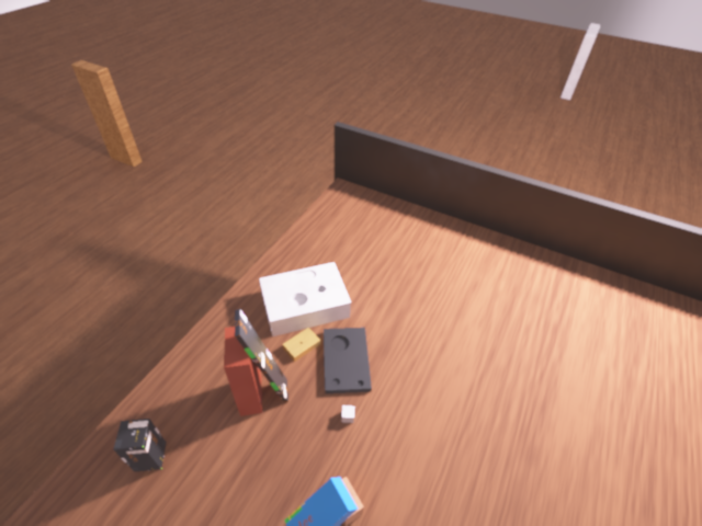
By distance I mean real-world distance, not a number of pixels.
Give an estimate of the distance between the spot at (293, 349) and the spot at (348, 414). 16.6 centimeters
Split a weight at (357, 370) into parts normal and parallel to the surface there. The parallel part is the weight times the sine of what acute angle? 0 degrees
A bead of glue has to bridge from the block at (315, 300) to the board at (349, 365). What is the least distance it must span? 1.9 centimeters
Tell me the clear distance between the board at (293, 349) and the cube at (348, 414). 13.1 centimeters
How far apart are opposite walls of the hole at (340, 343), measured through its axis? 3.6 centimeters
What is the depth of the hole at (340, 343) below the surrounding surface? 0.6 centimeters
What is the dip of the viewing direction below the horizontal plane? 46 degrees
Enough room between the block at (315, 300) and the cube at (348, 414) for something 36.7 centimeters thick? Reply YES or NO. NO
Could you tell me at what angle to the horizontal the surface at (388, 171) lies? 90 degrees
